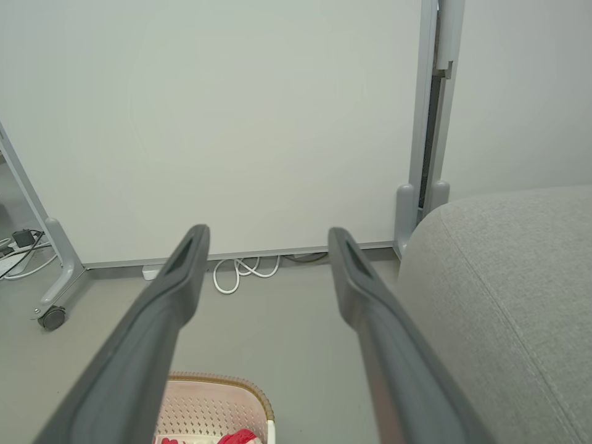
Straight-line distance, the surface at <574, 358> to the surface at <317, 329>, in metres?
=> 0.520 metres
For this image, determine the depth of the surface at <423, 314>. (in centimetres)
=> The depth is 39.5 centimetres.
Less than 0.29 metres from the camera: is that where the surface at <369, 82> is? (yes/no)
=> no
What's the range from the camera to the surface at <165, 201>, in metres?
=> I'd estimate 0.765 metres.
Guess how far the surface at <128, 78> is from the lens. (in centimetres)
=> Roughly 61.2 centimetres.
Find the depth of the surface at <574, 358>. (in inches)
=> Estimated at 8.8 inches.
